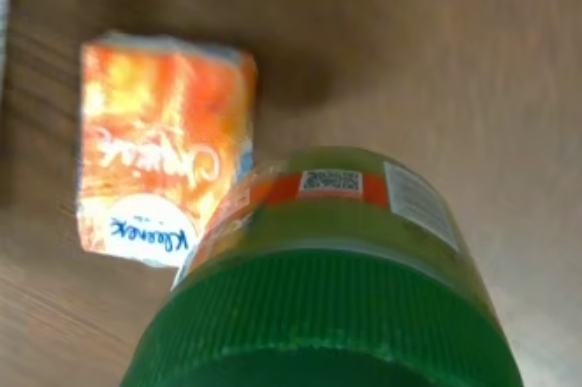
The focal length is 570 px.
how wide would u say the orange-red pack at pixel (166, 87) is about 57 mm
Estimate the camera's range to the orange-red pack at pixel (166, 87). about 184 mm
